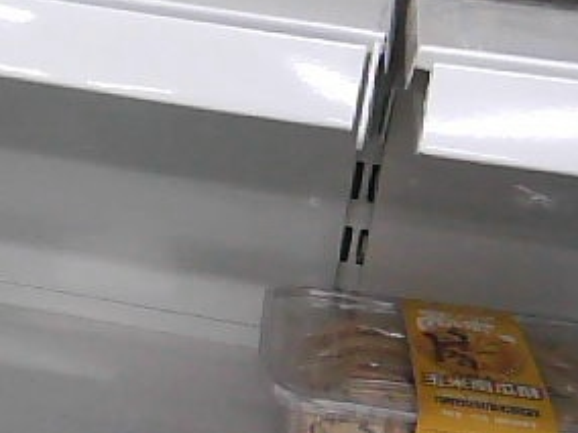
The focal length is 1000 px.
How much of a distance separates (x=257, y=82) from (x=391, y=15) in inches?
3.08

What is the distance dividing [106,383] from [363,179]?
0.759ft

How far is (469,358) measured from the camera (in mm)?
575

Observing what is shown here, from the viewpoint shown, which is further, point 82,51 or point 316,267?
point 316,267

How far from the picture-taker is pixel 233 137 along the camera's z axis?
0.721m

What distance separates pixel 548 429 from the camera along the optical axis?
519 millimetres

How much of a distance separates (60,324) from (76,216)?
0.277 ft

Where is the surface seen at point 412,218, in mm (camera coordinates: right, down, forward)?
(88, 2, 720)

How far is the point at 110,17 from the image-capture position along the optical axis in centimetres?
33.9

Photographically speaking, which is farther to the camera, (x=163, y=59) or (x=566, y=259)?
(x=566, y=259)

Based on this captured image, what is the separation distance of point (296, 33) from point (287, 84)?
0.058 ft

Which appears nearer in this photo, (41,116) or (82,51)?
(82,51)

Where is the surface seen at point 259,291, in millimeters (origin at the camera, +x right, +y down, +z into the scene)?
(-22, 57, 755)

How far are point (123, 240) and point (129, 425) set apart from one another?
0.167 meters

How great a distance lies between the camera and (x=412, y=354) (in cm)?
57.3

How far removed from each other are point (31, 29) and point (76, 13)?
0.017 m

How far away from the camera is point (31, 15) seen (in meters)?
0.341

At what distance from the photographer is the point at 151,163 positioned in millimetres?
736

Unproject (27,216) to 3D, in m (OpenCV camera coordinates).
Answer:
(-0.201, 0.000, 0.765)

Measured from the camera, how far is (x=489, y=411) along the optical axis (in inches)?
20.64

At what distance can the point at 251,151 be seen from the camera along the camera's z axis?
28.45 inches
